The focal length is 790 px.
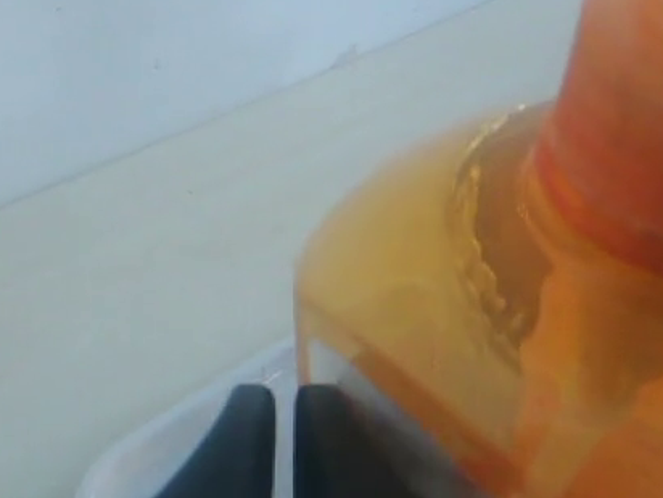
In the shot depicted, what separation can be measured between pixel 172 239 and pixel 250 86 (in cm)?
13.4

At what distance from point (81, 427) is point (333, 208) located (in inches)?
6.97

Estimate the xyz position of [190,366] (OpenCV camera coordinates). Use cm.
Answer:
(-6.5, 5.4, 35.9)

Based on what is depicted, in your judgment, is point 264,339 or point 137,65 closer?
point 264,339

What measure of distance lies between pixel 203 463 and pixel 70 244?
0.344 metres

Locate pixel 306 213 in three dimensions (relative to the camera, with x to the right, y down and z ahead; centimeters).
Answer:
(-1.4, -1.9, 43.4)

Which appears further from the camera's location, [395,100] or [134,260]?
[395,100]

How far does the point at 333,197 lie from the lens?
0.444 m

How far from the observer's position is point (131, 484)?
12.43 inches

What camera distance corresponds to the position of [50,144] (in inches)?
17.15

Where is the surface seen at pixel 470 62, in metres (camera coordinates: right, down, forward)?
(0.092, -0.124, 0.533)

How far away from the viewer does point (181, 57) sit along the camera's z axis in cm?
45.8

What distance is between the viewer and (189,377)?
1.165 ft

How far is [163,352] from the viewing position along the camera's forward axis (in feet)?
1.200

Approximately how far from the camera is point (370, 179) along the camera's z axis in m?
0.452

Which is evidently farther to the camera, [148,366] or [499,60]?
[499,60]

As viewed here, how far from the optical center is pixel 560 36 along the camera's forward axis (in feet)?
1.807

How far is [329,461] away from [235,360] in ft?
0.870

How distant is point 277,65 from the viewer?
50.9 cm

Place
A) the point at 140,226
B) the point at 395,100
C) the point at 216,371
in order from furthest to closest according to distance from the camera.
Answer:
1. the point at 395,100
2. the point at 140,226
3. the point at 216,371

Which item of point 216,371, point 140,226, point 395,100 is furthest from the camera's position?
point 395,100

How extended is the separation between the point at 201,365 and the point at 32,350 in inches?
3.20

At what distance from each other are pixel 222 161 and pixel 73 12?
0.383ft
